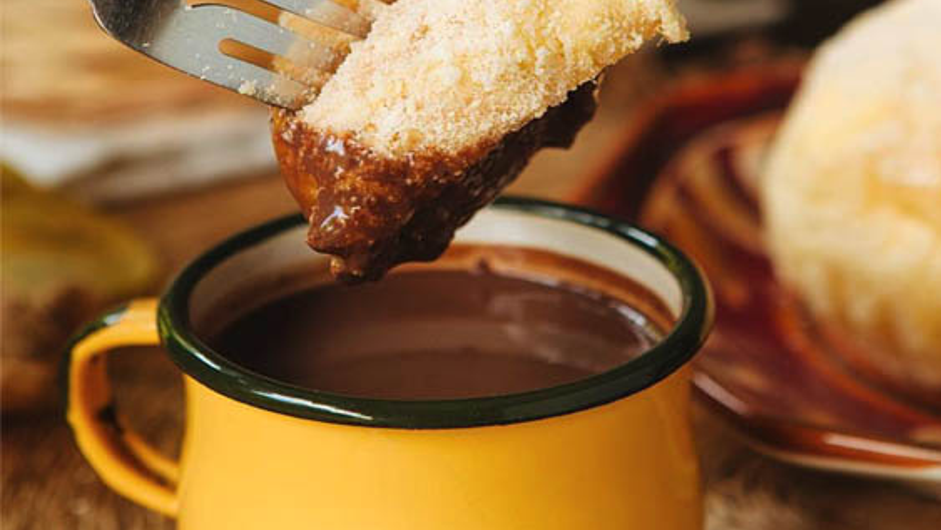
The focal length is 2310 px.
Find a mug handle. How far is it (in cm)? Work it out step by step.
Location: (101, 412)
Edge pixels: (99, 318), (139, 504)
Span in the image = sqrt((139 - 99)^2 + (504 - 318)^2) = 190 px
Actual span: about 3.2 cm
Distance = focal length * actual span / span in the image = 2310 * 3.2 / 190 = 38.9 cm
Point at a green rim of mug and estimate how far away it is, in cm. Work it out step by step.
Location: (438, 412)
Edge pixels: (172, 356), (709, 331)
Span in the image = sqrt((709 - 172)^2 + (356 - 331)^2) = 538 px
Actual span: about 7.9 cm
Distance = focal length * actual span / span in the image = 2310 * 7.9 / 538 = 33.9 cm
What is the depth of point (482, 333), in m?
0.378
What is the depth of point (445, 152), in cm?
32.6
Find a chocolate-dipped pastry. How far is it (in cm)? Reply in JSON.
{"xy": [457, 96], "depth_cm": 32.5}
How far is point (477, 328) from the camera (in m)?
0.380
